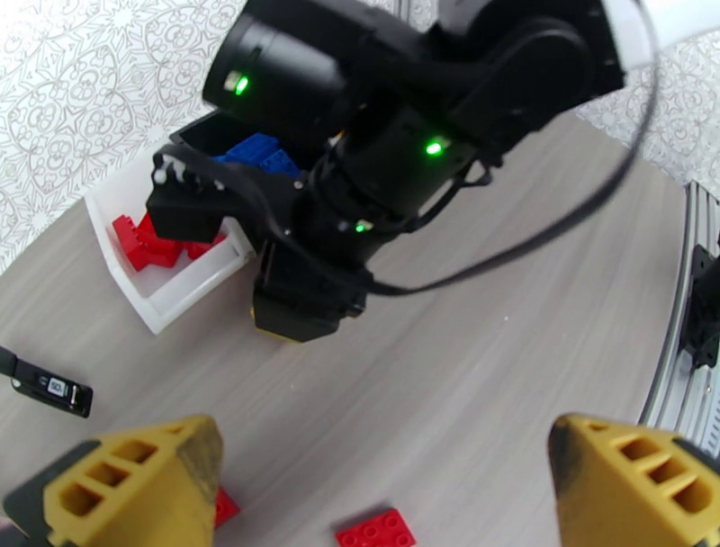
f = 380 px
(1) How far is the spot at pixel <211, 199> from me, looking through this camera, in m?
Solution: Relative to the camera, the spot at pixel <211, 199> sits at a depth of 0.198 m.
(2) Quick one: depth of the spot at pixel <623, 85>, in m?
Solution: In camera coordinates, the spot at pixel <623, 85> has a depth of 0.113 m.
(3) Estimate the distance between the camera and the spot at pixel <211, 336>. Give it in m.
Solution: The camera depth at the spot at pixel <211, 336> is 0.304 m.
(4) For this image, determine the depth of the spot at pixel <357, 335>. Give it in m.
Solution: The distance between the lens and the spot at pixel <357, 335> is 0.313 m.
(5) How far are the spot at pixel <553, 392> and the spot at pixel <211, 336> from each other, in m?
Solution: The estimated distance from the spot at pixel <211, 336> to the spot at pixel <553, 392> is 0.304 m.
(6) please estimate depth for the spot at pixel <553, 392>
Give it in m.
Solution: The estimated depth of the spot at pixel <553, 392> from the camera is 0.283 m.
